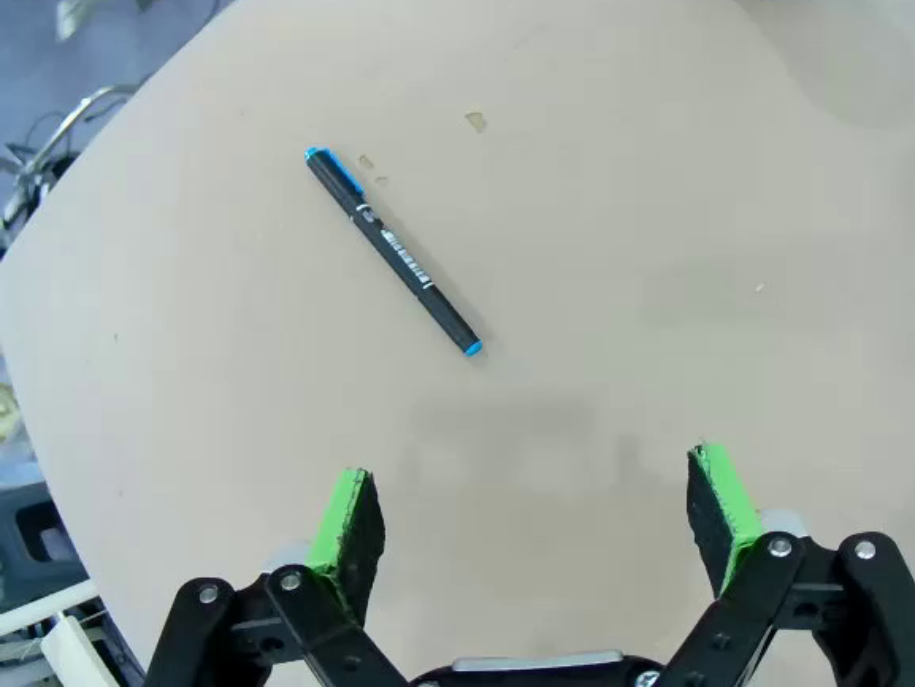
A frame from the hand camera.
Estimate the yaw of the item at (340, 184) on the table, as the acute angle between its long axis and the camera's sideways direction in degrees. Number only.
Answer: 50
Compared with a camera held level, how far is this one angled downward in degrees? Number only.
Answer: 75
